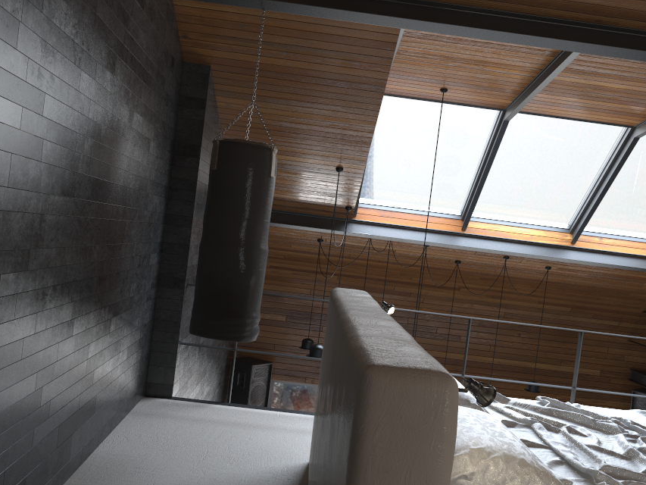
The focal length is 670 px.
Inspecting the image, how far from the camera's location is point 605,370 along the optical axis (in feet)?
33.0

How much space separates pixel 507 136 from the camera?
6.98 m

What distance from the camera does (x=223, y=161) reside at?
13.9 ft

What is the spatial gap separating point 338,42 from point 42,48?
2699mm

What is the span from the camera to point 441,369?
1.65 meters

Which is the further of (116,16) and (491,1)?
(491,1)

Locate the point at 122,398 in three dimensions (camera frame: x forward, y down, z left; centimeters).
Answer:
(450, 104, 134)

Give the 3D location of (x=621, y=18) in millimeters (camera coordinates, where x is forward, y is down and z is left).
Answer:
(4319, -1440, -1921)

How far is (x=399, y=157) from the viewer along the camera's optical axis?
7329 millimetres

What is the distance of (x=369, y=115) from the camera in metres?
5.70

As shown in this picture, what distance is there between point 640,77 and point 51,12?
465 cm

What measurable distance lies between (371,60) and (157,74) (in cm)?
157

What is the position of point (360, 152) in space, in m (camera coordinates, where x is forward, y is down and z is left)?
(6.31, -0.84, -0.35)

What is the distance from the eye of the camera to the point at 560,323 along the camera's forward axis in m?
10.0

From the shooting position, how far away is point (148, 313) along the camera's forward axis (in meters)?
5.06

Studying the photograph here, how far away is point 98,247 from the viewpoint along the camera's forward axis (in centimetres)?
353

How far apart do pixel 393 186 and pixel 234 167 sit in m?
3.74

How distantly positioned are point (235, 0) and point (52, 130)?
2.01 metres

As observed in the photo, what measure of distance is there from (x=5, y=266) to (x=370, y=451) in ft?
5.08

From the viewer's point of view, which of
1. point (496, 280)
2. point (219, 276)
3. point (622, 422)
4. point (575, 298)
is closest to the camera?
point (622, 422)

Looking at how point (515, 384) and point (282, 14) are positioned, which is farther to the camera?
point (515, 384)

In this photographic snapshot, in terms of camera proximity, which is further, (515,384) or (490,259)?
(515,384)

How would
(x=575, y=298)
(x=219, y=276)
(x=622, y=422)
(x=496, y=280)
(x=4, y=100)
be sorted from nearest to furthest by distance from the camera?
(x=4, y=100)
(x=622, y=422)
(x=219, y=276)
(x=496, y=280)
(x=575, y=298)
